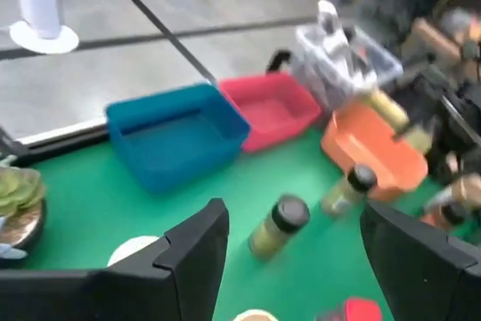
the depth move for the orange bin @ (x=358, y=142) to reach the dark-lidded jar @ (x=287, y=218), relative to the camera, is closer
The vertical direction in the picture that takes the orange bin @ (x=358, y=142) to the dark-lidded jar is down.
